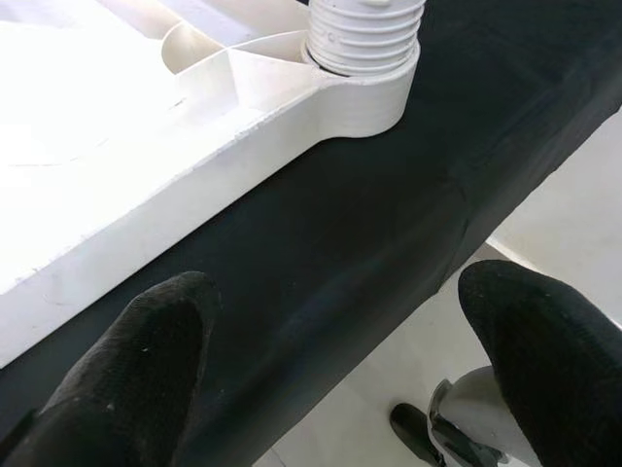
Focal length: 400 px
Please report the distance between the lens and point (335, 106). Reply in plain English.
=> Point (335, 106) lies at roughly 0.217 m from the camera.
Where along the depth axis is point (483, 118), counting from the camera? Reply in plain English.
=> The scene depth at point (483, 118) is 0.251 m.
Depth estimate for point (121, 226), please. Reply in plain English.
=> In camera coordinates, point (121, 226) has a depth of 0.165 m.
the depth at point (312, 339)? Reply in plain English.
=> Along the camera's viewing axis, point (312, 339) is 0.183 m out.
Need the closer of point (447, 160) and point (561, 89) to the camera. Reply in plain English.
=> For point (447, 160) versus point (561, 89), closer to the camera is point (447, 160).
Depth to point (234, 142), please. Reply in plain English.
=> From the lens, point (234, 142) is about 0.185 m away.
